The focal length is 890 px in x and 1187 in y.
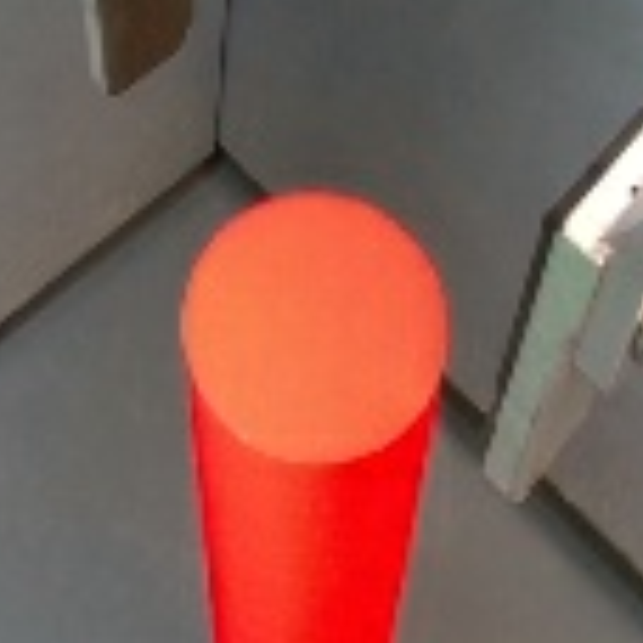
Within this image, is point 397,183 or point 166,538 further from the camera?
point 397,183

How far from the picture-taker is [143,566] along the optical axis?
305 millimetres

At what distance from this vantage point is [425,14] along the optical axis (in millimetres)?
355

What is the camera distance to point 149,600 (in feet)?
0.981

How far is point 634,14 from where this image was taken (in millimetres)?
318

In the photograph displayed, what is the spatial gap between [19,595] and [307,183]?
17.1 centimetres

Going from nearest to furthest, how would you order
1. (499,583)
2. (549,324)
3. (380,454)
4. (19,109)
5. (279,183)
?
(549,324) < (380,454) < (499,583) < (19,109) < (279,183)

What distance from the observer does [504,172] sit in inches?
13.19

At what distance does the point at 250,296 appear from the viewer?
0.170 meters

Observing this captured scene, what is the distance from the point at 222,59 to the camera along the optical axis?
0.402 metres

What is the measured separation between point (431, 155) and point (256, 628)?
7.65 inches

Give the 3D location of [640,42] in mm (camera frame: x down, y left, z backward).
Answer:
(-71, -109, -316)

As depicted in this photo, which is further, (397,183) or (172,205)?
(172,205)

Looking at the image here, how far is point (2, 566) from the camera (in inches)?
11.87

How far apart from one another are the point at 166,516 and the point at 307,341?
0.553 ft

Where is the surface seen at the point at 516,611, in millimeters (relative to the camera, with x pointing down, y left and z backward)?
(75, -66, -305)

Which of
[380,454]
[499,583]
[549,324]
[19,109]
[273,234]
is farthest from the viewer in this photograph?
[19,109]

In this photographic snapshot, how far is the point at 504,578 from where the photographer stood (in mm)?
311

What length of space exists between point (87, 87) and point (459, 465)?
190mm

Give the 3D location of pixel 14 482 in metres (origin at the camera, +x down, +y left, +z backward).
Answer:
(0.045, 0.114, -0.319)

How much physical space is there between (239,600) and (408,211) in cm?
18.8

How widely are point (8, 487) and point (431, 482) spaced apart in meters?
0.157

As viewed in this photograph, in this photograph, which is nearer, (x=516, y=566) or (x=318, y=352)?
(x=318, y=352)
